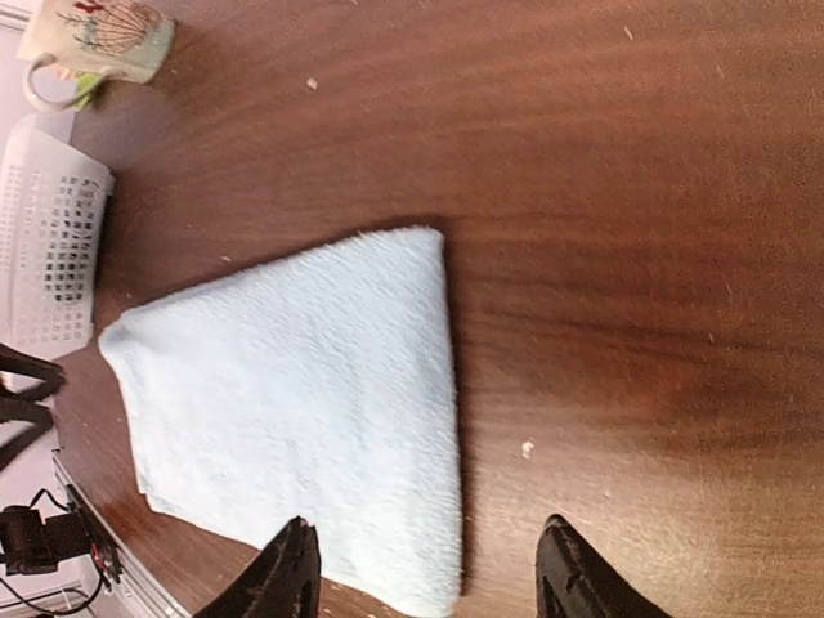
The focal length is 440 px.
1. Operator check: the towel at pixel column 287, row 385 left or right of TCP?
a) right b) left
b
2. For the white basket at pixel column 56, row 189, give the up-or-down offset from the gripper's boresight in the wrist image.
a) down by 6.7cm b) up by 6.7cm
b
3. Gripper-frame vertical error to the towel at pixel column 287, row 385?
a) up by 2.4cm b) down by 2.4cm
b
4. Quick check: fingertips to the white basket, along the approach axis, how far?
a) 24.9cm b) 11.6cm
a
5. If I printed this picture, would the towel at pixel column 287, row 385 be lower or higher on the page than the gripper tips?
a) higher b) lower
a
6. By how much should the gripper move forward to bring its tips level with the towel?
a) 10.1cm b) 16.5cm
a
